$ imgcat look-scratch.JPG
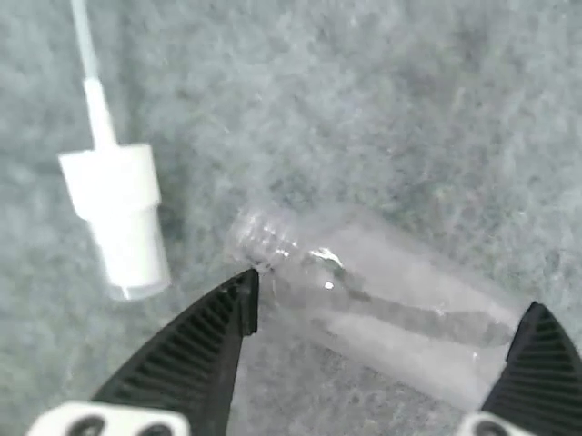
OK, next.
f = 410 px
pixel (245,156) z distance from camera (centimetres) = 13.4
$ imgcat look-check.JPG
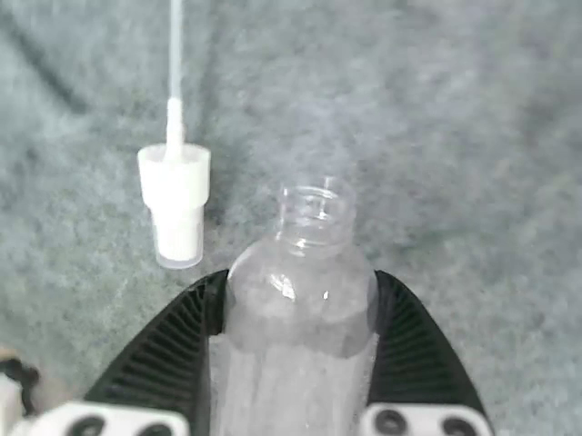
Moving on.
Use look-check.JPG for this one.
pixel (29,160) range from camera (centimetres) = 15.1
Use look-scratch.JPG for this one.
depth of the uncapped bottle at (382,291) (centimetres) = 14.9
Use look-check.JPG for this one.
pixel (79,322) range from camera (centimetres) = 18.0
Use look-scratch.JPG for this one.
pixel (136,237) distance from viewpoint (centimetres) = 11.4
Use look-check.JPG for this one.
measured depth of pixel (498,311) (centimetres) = 17.7
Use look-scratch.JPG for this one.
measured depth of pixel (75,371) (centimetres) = 13.1
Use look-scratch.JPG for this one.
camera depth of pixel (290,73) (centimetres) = 13.4
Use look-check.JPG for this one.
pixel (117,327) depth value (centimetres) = 18.1
